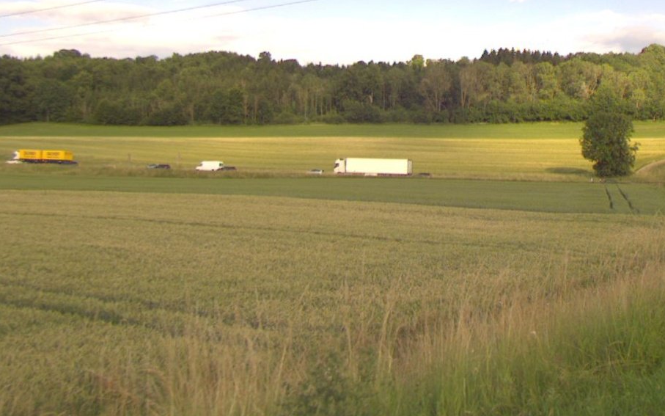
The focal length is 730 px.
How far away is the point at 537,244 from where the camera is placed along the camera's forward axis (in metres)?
38.3

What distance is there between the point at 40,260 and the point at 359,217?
90.3ft

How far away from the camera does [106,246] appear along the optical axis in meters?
32.5

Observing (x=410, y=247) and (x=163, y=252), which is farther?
(x=410, y=247)

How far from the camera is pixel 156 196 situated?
7523 centimetres

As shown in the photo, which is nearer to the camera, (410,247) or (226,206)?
(410,247)

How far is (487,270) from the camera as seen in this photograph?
29.4 meters

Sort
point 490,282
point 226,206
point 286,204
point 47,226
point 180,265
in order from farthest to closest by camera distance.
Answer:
point 286,204 > point 226,206 > point 47,226 > point 180,265 > point 490,282

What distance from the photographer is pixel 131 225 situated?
4197 centimetres

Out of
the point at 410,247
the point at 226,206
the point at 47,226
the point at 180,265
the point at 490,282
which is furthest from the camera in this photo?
the point at 226,206

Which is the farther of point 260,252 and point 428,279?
point 260,252

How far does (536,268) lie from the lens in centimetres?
3030

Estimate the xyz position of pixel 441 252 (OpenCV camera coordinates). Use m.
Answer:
(5.11, 1.96, 33.73)

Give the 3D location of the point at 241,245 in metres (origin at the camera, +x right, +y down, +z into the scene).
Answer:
(-4.15, 1.64, 34.73)

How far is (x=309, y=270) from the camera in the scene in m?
28.8

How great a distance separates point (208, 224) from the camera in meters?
44.8

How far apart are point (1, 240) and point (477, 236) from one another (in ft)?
79.2

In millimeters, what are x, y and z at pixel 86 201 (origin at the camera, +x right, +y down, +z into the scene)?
(-21249, -684, 65924)

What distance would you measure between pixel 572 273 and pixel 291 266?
11.2 metres

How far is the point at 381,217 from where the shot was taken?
5352 cm

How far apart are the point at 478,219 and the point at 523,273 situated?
27.6 metres

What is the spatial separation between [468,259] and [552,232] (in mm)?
16827

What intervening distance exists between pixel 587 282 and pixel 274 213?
31588 mm
